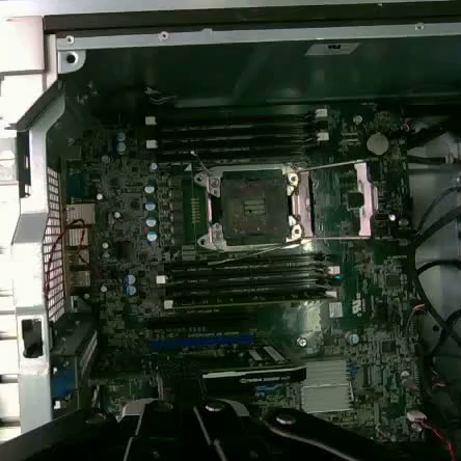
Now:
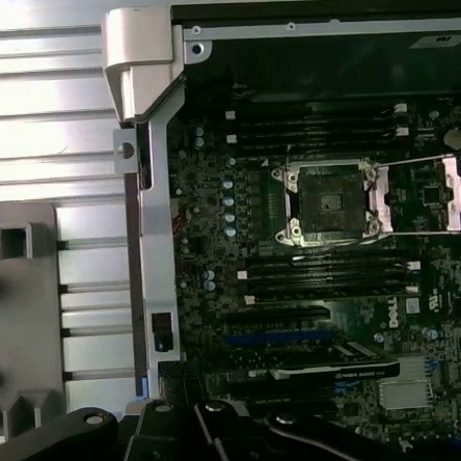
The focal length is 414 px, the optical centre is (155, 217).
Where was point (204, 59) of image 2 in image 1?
[77, 68]
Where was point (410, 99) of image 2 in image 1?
[334, 103]
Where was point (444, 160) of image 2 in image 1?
[356, 165]
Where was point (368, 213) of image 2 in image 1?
[290, 217]
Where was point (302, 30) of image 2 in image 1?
[176, 39]
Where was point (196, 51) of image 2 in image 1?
[70, 60]
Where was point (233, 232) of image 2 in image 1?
[154, 236]
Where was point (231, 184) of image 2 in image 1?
[152, 189]
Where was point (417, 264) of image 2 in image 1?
[337, 268]
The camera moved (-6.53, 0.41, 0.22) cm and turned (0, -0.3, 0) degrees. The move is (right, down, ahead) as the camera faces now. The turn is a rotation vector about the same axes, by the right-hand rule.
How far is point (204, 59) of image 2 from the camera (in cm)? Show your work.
Same point in image 1: (77, 68)
Lens distortion: small
Without the rotation = (77, 68) rotated by (0, 0.3, 0) degrees = (79, 68)
Parallax in x = 79 - 204 = -125 px
Pixels from centre = 79 - 155 = -76 px
Depth = (focal length * move right - pixels from centre * move ahead) / parallax = (414 * (-6.53) - (-76) * 0.22) / (-125) = (-2703.42 - (-16.72)) / (-125) = -2686.7 / (-125) = 21.5 cm
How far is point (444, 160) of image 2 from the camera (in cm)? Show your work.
Same point in image 1: (356, 165)
Lens distortion: small
Without the rotation = (356, 165) rotated by (0, 0.3, 0) degrees = (359, 165)
Parallax in x = 359 - 444 = -85 px
Pixels from centre = 359 - 155 = 204 px
Depth = (focal length * move right - pixels from centre * move ahead) / parallax = (414 * (-6.53) - 204 * 0.22) / (-85) = (-2703.42 - 44.88) / (-85) = -2748.3 / (-85) = 32.3 cm
